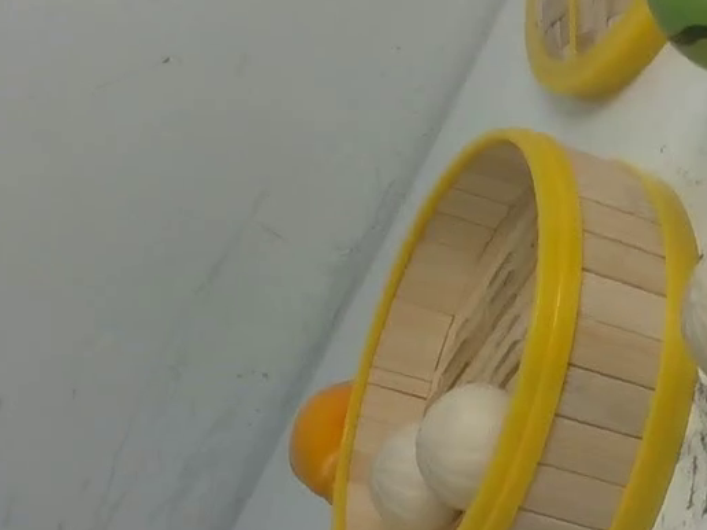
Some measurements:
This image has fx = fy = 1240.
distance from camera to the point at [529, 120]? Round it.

The depth is 69 cm.

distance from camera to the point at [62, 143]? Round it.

The depth is 89 cm.

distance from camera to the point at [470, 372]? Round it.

The depth is 59 cm.

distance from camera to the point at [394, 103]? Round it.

The depth is 86 cm.

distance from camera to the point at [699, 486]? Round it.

The depth is 42 cm.

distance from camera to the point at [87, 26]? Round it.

The depth is 83 cm.

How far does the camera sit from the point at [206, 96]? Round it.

Depth: 86 cm.

